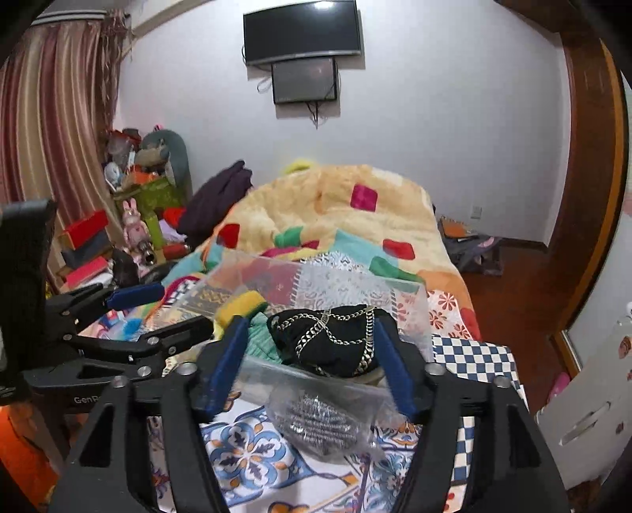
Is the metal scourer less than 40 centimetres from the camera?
yes

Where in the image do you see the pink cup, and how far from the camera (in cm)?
I can't see the pink cup here.

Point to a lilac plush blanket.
I can't see the lilac plush blanket here.

